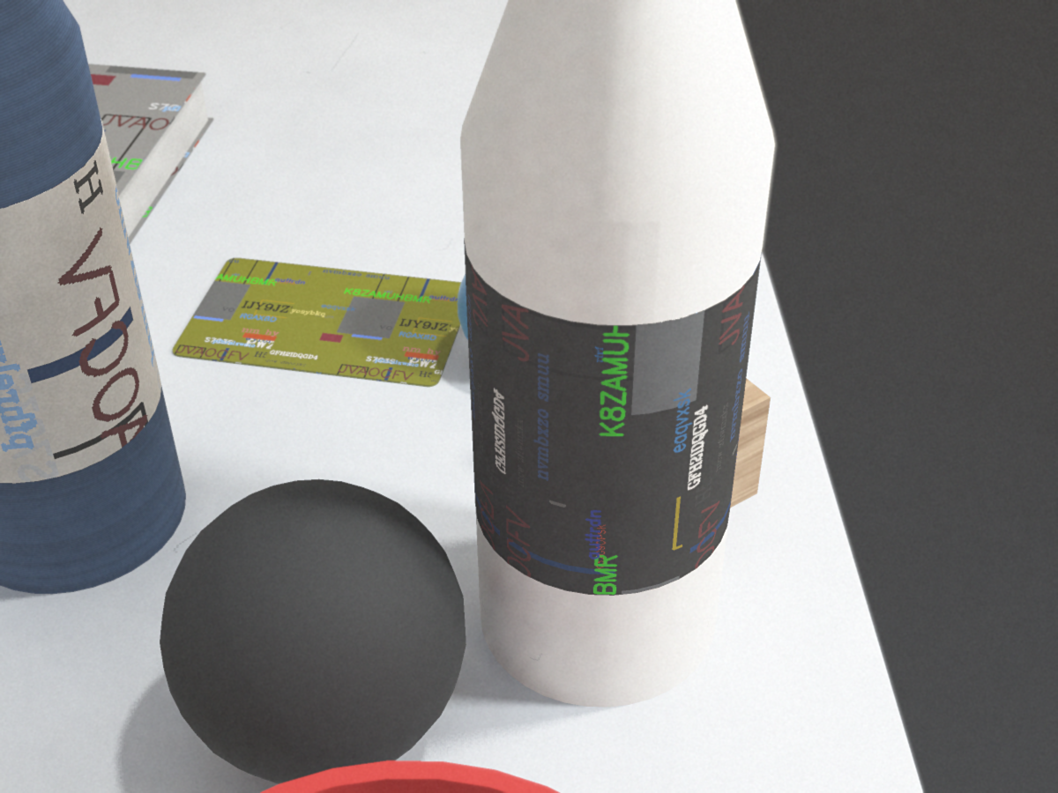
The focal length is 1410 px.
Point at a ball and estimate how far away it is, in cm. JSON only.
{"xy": [312, 630], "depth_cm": 27.9}
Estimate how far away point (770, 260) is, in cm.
177.1
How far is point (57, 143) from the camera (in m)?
0.30
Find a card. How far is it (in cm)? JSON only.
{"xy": [325, 322], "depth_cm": 45.1}
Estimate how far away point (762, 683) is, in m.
0.34
